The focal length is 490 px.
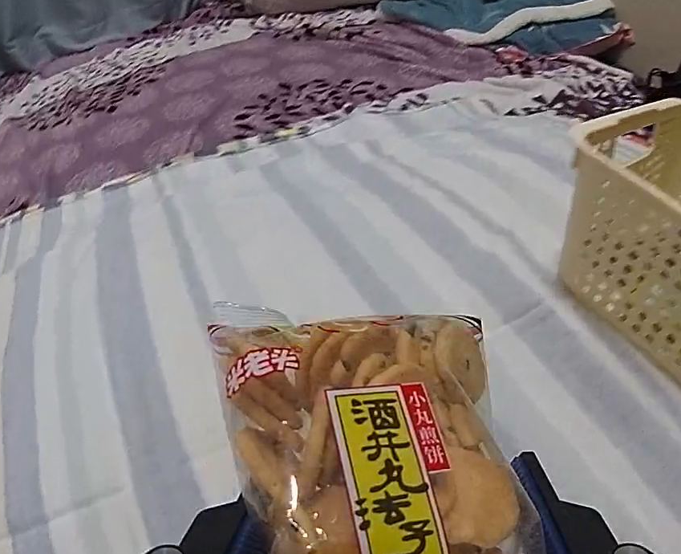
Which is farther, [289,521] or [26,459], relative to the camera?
[26,459]

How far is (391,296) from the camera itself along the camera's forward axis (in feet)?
1.002

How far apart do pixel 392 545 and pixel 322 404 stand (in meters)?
0.031

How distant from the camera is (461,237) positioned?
34.8 cm

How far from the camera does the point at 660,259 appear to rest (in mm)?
223

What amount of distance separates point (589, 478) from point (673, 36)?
47.16 inches

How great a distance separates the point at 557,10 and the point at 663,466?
3.774 ft

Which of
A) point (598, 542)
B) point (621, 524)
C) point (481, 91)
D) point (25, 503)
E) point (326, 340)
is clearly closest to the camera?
point (598, 542)

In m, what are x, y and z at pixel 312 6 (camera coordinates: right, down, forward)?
(-0.090, -0.716, 1.169)

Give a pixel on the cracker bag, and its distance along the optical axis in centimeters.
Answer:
[375, 505], 8.2 centimeters

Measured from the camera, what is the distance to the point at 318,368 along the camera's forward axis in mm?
103

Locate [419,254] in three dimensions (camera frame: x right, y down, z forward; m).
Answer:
(0.054, -0.016, 0.337)

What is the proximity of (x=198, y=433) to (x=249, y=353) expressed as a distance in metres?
0.155

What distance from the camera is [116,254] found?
1.216 ft

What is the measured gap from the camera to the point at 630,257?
24.1 cm

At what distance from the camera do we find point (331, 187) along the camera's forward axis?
426 mm

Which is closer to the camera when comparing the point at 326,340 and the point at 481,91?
the point at 326,340

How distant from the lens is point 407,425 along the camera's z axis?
0.092 m
